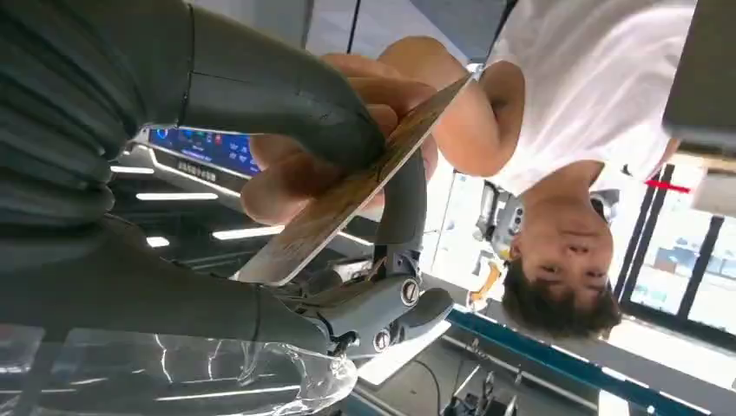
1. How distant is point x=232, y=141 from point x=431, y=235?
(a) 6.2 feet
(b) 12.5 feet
b
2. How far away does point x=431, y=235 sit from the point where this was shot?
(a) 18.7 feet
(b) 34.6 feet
a
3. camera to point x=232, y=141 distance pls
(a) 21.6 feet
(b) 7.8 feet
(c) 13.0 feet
a
